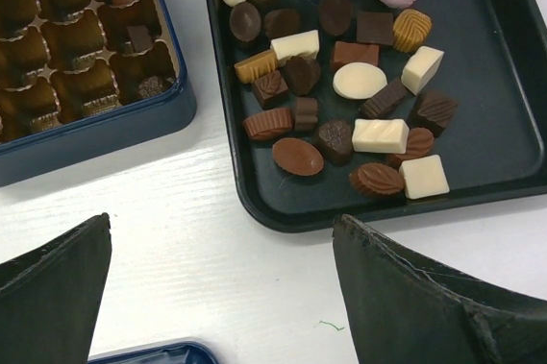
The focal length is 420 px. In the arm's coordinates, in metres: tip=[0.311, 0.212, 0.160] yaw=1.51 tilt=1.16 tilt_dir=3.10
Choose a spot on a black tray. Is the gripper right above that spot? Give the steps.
Black tray: pixel (510, 146)
Going straight down, the gripper lands at: (231, 256)
Error right in the picture ~ 0.207 m
Error up in the picture ~ 0.079 m
Picture right, in the arm's axes = (cos(yaw), sin(yaw)) = (cos(1.51), sin(1.51)) = (0.061, 0.998)
Picture up, in the arm's axes = (-sin(yaw), cos(yaw)) = (-0.998, 0.061)
Move = error right * picture right + error up * picture up = 0.207 * (0.061, 0.998) + 0.079 * (-0.998, 0.061) = (-0.066, 0.211) m
New position = tip + move = (0.311, 0.212) + (-0.066, 0.211) = (0.245, 0.423) m
Distance to move = sqrt((-0.066)**2 + 0.211**2) = 0.221 m
Lined up (within 0.02 m)? 0.221 >= 0.02, so no
